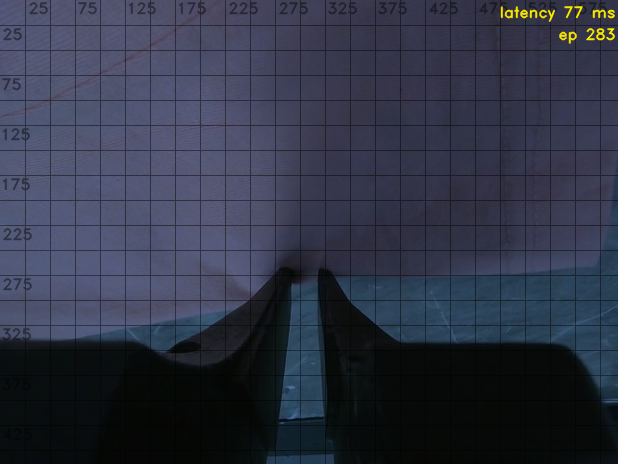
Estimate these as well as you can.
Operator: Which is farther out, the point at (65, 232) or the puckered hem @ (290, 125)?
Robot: The point at (65, 232).
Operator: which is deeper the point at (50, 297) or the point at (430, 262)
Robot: The point at (50, 297).
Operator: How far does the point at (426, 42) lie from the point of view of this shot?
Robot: Around 8.3 centimetres.
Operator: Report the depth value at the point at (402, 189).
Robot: Around 11.4 centimetres.
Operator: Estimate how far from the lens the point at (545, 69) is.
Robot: Around 8.6 centimetres.
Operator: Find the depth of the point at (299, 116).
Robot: Around 9.7 centimetres.
